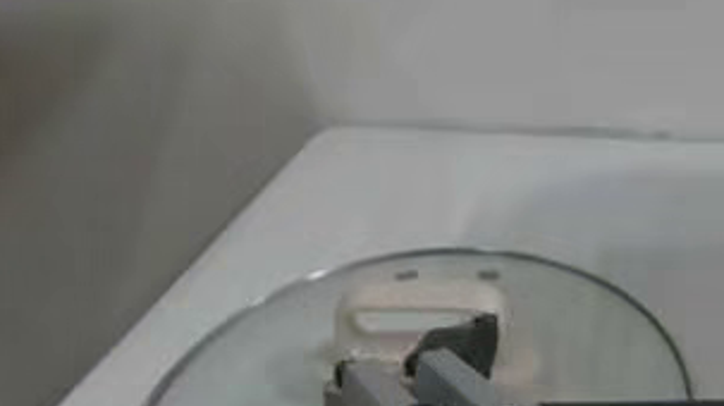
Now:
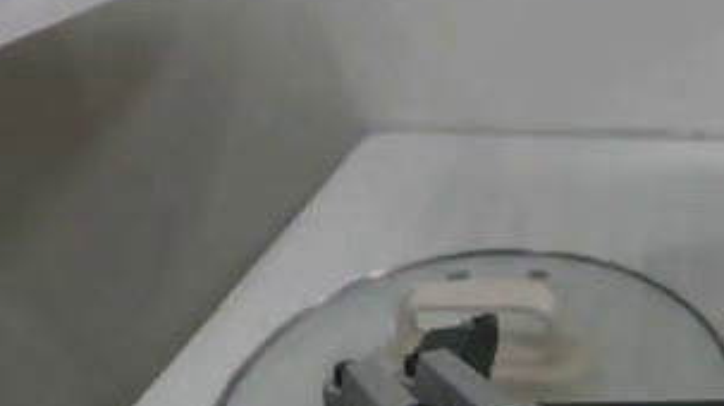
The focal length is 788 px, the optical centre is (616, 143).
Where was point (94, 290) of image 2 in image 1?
[30, 286]
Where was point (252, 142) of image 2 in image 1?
[198, 134]
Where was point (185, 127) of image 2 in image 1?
[128, 118]
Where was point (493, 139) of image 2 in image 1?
[449, 136]
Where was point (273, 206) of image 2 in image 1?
[220, 201]
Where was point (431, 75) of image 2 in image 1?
[386, 68]
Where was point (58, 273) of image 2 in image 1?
out of view
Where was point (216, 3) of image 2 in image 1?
out of view
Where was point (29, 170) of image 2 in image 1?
out of view
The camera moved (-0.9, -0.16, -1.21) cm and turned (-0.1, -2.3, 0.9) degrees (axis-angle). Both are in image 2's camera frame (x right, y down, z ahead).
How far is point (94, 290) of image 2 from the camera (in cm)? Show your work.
In image 1: (30, 286)
Lens distortion: too large to triangulate
Estimated depth ~ 87.3 cm
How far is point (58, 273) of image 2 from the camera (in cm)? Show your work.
In image 1: out of view, so can't triangulate
Estimated depth ~ 86.7 cm
